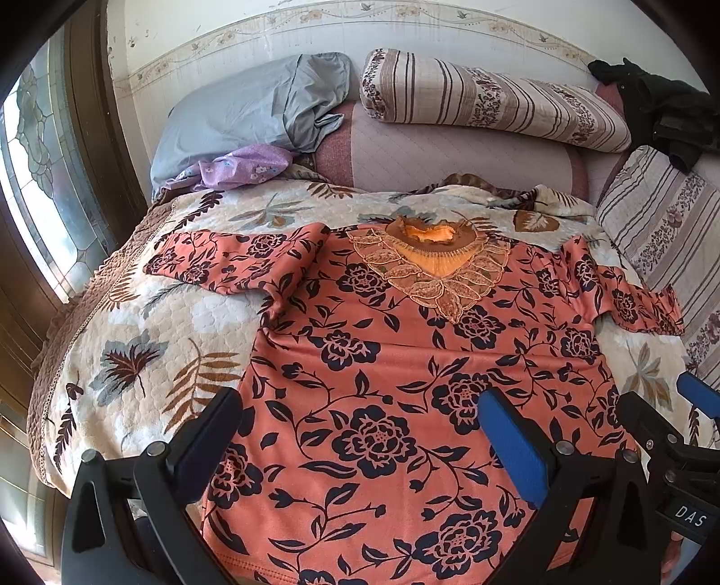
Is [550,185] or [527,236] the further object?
[550,185]

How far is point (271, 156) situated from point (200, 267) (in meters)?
0.327

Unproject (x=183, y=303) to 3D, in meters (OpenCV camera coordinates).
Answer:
(-0.275, -0.008, 0.371)

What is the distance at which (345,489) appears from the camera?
0.204m

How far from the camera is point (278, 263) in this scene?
1.139 ft

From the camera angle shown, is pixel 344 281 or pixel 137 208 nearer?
pixel 344 281

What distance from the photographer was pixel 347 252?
0.436 meters

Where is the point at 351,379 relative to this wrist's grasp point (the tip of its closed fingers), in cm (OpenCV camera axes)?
(-0.8, 3.9, 15.4)

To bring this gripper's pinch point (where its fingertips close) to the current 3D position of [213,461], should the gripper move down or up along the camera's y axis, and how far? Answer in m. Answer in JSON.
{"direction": "down", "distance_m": 0.018}

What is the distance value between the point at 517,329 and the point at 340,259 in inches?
11.02

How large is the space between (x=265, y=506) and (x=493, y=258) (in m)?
0.465

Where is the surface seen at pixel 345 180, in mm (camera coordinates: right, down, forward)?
(-34, -319, 631)

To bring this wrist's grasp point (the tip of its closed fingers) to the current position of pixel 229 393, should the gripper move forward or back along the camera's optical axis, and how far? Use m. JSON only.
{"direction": "back", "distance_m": 0.033}

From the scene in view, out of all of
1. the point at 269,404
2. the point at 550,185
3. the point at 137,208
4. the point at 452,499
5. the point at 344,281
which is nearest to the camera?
the point at 452,499

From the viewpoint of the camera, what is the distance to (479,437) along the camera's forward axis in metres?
0.230

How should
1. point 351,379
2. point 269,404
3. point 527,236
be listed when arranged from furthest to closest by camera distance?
point 527,236
point 351,379
point 269,404

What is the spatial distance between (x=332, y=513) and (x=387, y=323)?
0.739 feet

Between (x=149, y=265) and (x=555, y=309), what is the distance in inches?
29.03

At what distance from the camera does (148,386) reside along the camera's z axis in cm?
26.5

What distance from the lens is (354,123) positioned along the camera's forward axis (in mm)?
572

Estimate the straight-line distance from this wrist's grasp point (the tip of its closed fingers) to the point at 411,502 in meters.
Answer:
0.154

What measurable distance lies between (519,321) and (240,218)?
55.9 centimetres

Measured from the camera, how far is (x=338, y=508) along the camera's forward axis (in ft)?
0.631

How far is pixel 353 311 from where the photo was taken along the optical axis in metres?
0.355

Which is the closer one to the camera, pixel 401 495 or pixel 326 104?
pixel 401 495

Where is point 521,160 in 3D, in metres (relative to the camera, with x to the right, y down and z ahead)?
(0.417, -0.382, 0.547)

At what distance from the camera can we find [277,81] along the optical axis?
1.819 feet
